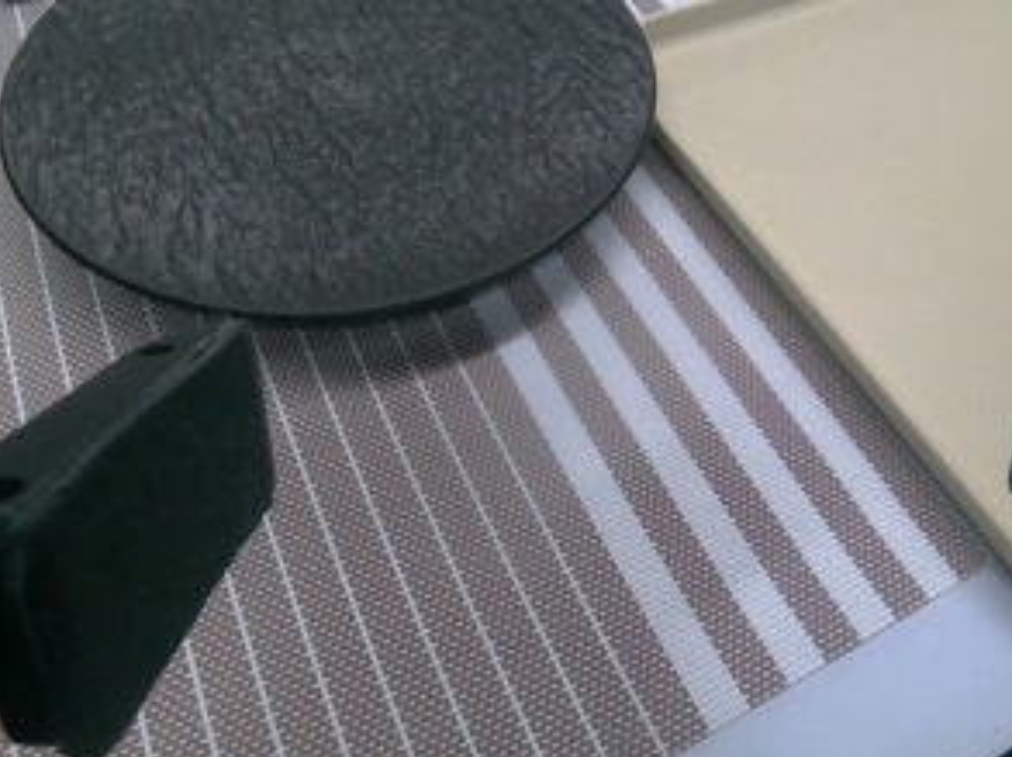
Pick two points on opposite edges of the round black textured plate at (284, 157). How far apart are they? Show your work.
Actual span ≈ 18.9 cm
Opposite edges: (5, 157), (633, 157)
Apparent span = 633 - 5 = 628 px
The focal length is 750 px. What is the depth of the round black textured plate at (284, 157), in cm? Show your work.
Distance = focal length * actual span / apparent span = 750 * 18.9 / 628 = 22.6 cm
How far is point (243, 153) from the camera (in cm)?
24.6
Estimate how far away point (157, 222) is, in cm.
22.1
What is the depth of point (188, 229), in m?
0.222
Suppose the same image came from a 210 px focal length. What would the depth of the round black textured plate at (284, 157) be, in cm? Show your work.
Distance = focal length * actual span / apparent span = 210 * 18.9 / 628 = 6.3 cm
